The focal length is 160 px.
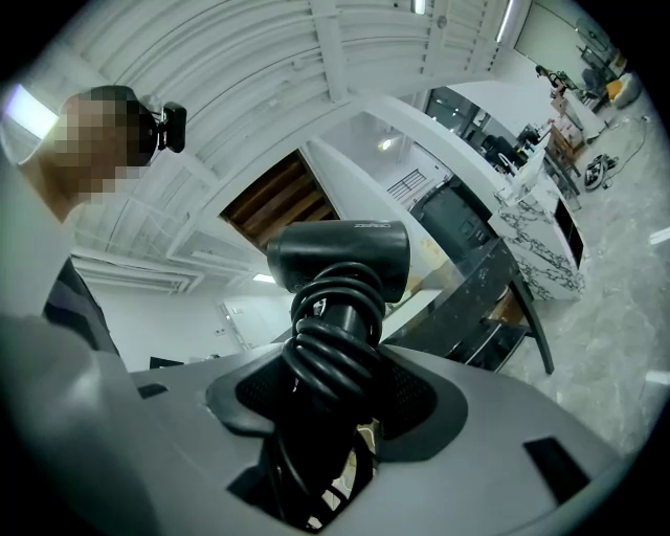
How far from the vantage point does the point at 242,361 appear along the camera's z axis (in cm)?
6.8

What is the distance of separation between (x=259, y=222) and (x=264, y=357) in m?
2.196

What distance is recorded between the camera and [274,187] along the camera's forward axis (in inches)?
71.77

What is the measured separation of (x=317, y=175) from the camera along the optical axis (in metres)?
1.978

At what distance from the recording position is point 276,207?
1955 millimetres

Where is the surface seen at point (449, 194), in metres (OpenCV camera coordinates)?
(1.120, -0.700, 1.240)

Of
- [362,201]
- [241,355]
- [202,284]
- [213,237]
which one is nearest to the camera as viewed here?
[241,355]

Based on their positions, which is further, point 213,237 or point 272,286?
point 272,286

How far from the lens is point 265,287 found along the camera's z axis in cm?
402.3

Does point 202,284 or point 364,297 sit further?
point 202,284

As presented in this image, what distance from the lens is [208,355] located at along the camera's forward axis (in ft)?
5.409

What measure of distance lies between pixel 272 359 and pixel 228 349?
9.129ft

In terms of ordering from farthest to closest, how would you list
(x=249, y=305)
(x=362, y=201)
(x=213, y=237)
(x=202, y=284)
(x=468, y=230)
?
(x=249, y=305)
(x=202, y=284)
(x=213, y=237)
(x=362, y=201)
(x=468, y=230)

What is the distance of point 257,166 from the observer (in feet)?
4.566

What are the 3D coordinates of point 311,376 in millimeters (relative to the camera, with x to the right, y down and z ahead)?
(-12, 58, 73)

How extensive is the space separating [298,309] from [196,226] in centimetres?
205.0

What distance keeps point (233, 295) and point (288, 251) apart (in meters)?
3.544

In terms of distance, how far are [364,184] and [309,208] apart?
3.480 ft

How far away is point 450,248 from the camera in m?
1.218

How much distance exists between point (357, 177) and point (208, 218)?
164.8 cm

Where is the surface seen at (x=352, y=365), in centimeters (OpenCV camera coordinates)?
(1.0, 5.3, 7.6)

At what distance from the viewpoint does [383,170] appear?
5995 millimetres

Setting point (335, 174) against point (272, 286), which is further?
point (272, 286)
